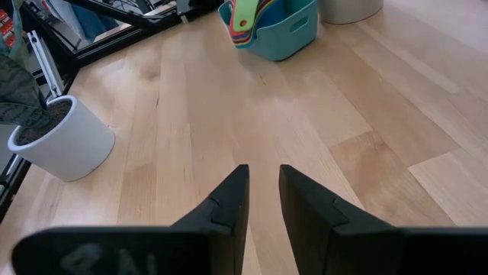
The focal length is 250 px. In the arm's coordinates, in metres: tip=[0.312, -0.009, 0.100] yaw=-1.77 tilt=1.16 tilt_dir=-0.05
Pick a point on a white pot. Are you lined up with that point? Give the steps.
White pot: at (65, 146)
Going straight down, the gripper lands at: (305, 260)
Offset right in the image ≈ -0.257 m
Offset up in the image ≈ 0.139 m
Image right, in the arm's axes = (cos(yaw), sin(yaw)) = (cos(-1.77), sin(-1.77)) = (-0.198, -0.980)
Image up, in the arm's axes = (-sin(yaw), cos(yaw)) = (0.980, -0.198)
Move = offset right × image right + offset up × image up = -0.257 × (-0.198, -0.980) + 0.139 × (0.980, -0.198) = (0.187, 0.224) m
Target = tip + move = (0.312, -0.009) + (0.187, 0.224) = (0.499, 0.215) m
Length of the move = √(0.187² + 0.224²) = 0.292 m
Lined up (within 0.02 m)? 0.292 ≥ 0.02, so no
